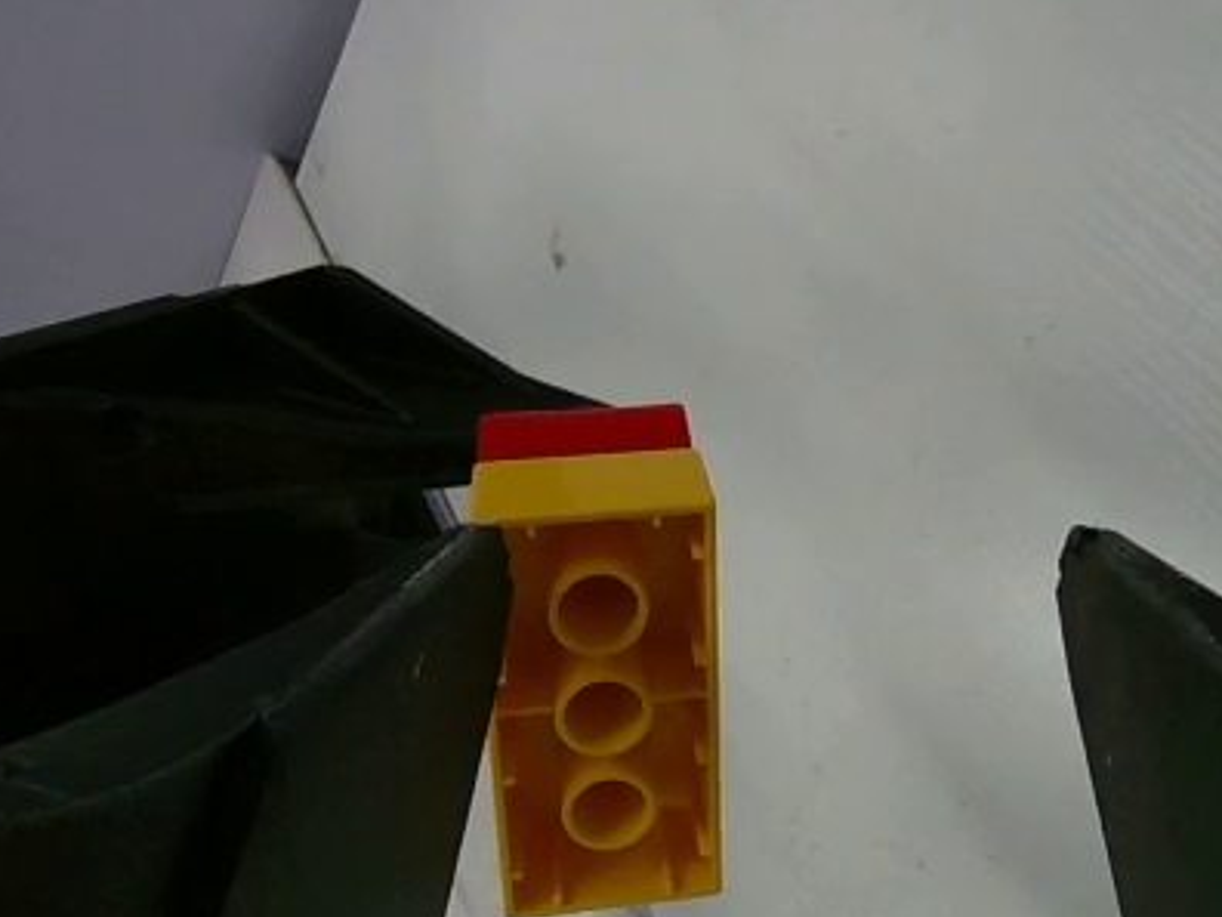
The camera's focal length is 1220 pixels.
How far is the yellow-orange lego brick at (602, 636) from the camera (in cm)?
17.6
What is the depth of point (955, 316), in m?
0.367
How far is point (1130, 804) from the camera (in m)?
0.118
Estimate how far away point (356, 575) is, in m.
0.247
